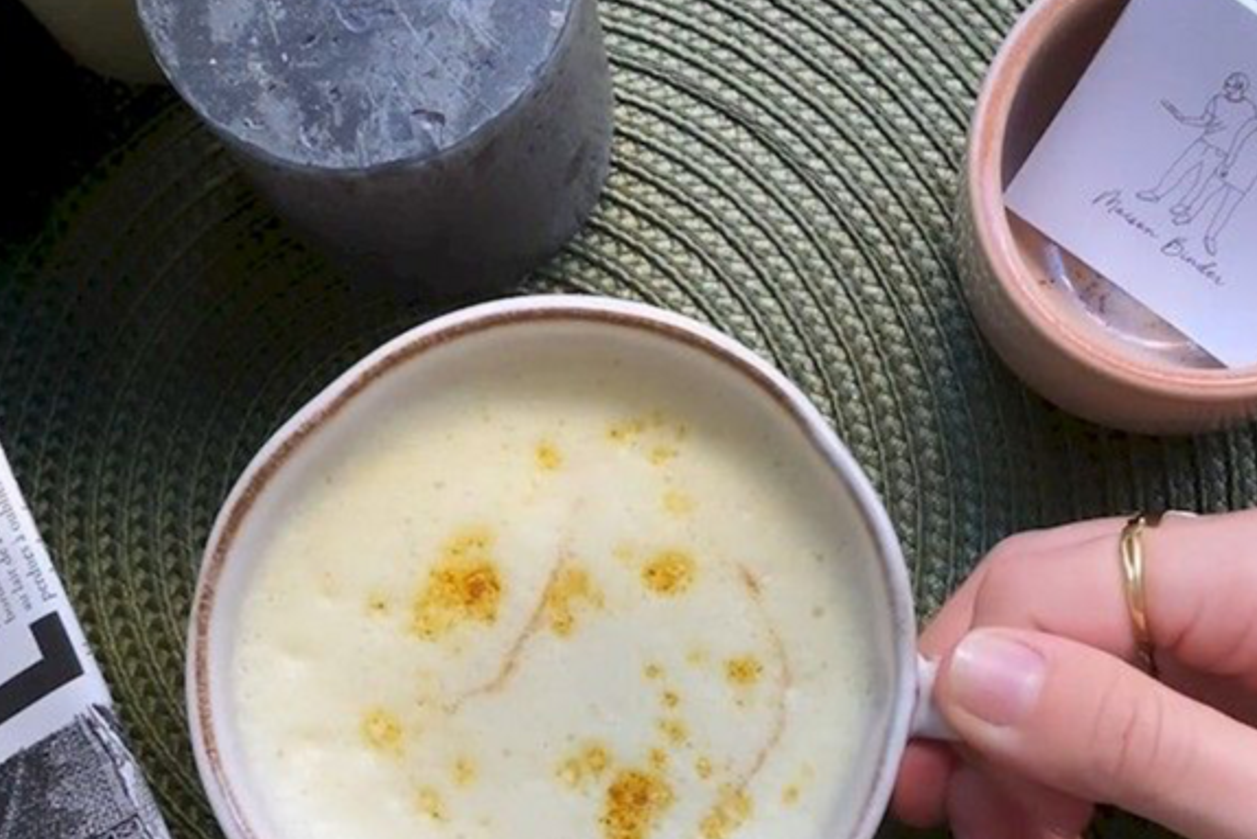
wondering how long the gold ring is
Measure in mm. Tell me briefly.
Somewhere around 21 mm.
The white ceramic mug is how far from the camera, in mm? Tell me briefly.
It's roughly 343 mm from the lens.
From the camera, how far is the mug rim, in mm? Tell me briefly.
Around 341 mm.
